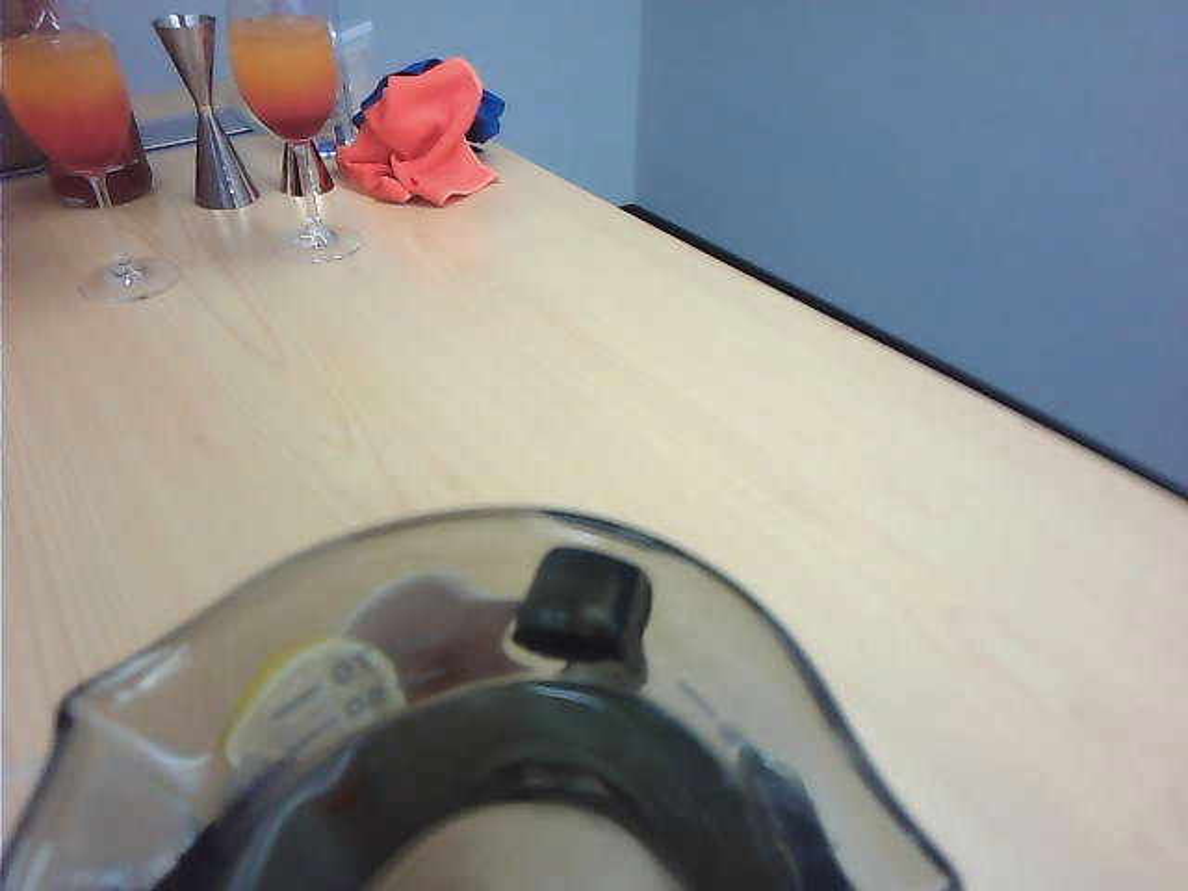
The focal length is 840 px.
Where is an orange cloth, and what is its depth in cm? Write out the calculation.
Position in the image: (418, 130)
Endpoints: (403, 72), (422, 203)
Span in pixels = √((422 - 403)² + (203 - 72)²) = 132 px
Real span ≈ 12.5 cm
Distance from the camera = focal length × real span / span in pixels = 840 × 12.5 / 132 = 79.5 cm
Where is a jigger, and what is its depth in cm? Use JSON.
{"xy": [223, 171], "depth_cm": 81.4}
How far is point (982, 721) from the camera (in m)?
0.389
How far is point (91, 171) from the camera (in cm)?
65.7
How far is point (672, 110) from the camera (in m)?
2.458
